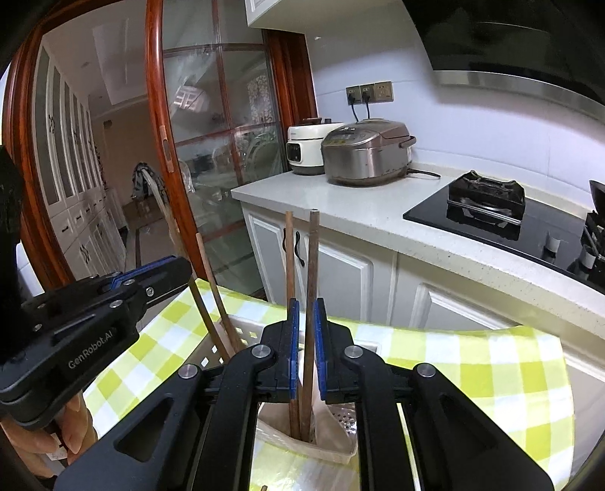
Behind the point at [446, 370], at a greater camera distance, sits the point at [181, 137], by 63 cm.
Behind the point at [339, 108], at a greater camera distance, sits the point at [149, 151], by 284 cm.
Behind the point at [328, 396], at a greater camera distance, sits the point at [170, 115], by 74 cm.
